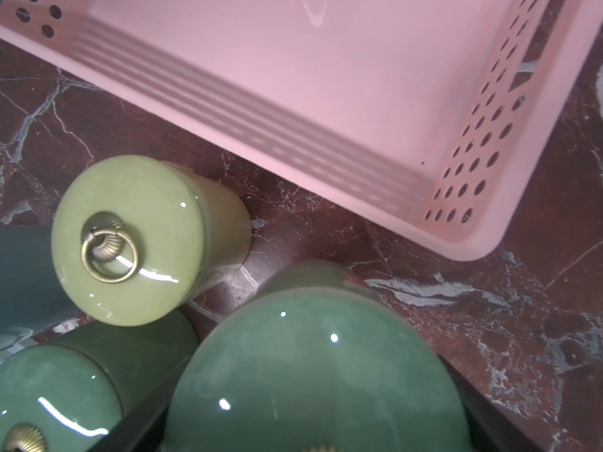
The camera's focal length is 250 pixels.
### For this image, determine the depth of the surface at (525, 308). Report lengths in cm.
Roughly 19 cm.

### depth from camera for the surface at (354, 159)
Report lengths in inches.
Its depth is about 8 in.

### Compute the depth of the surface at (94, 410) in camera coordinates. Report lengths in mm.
130 mm from the camera.

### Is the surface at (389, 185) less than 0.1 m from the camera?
nope

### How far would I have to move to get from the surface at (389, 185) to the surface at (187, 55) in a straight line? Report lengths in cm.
roughly 19 cm

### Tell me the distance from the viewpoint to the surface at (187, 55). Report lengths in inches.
Maybe 8 in.

